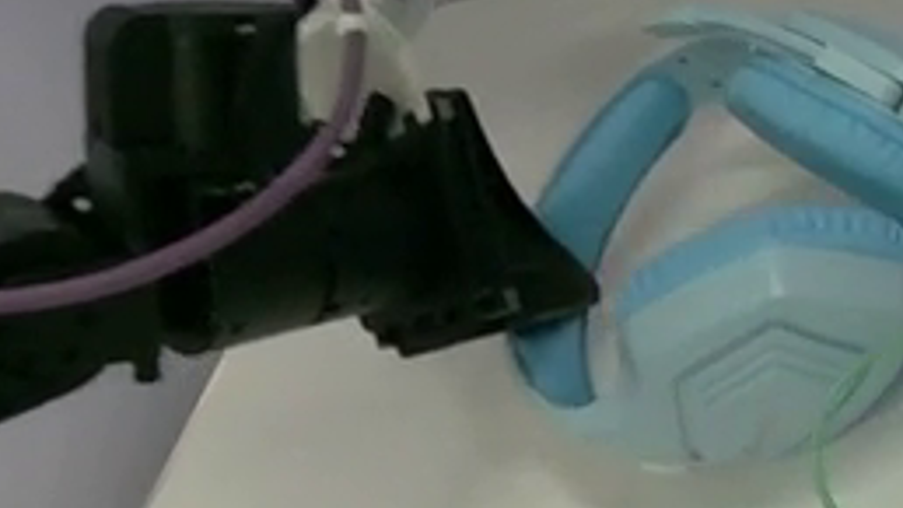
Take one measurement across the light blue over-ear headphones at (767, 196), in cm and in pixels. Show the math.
True span ≈ 17.2 cm
Edges: (604, 438), (879, 32)
Span in the image = √((879 - 604)² + (438 - 32)²) = 490 px
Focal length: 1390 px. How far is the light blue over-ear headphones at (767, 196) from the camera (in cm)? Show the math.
Depth = focal length × true span / span in the image = 1390 × 17.2 / 490 = 48.8 cm
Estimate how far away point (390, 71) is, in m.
0.486
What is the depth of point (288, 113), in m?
0.458
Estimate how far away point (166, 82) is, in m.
0.434
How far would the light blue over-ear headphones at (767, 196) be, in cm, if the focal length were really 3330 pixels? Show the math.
Depth = focal length × true span / span in the image = 3330 × 17.2 / 490 = 116.9 cm
